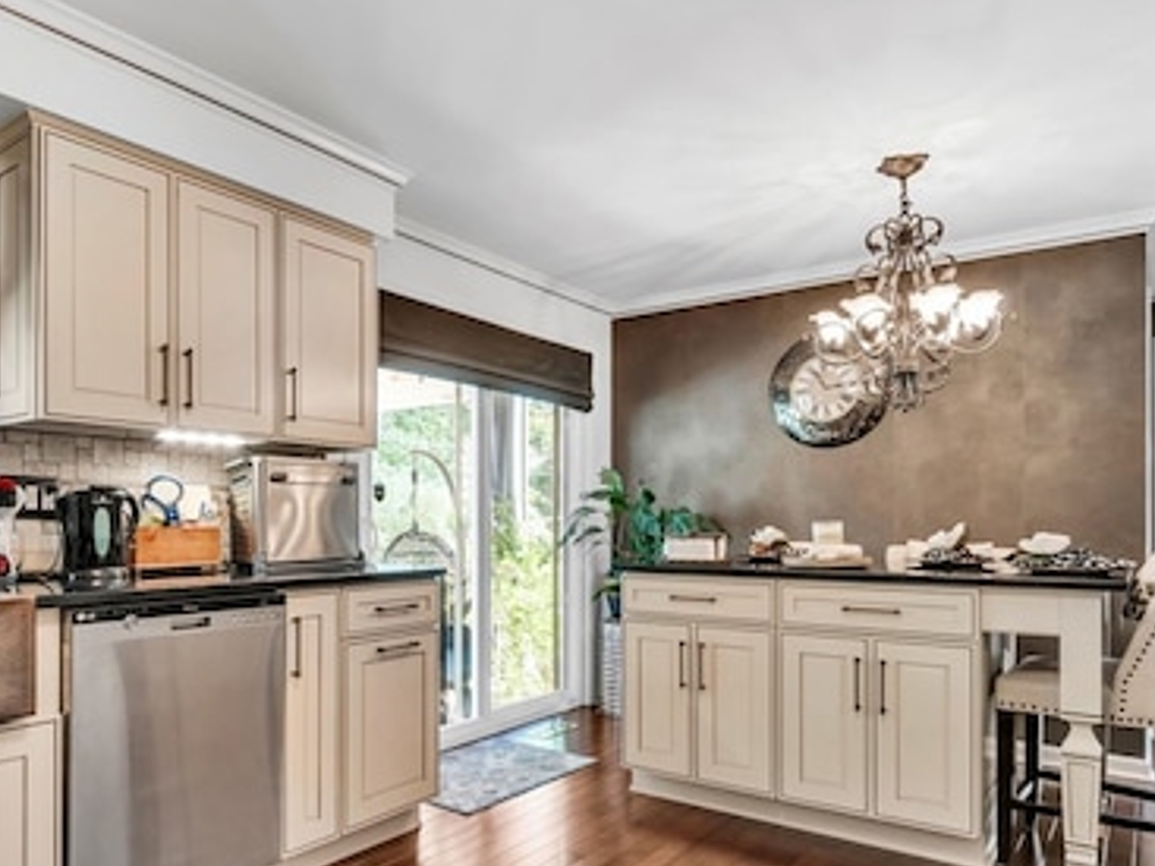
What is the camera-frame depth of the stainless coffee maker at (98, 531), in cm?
275.6
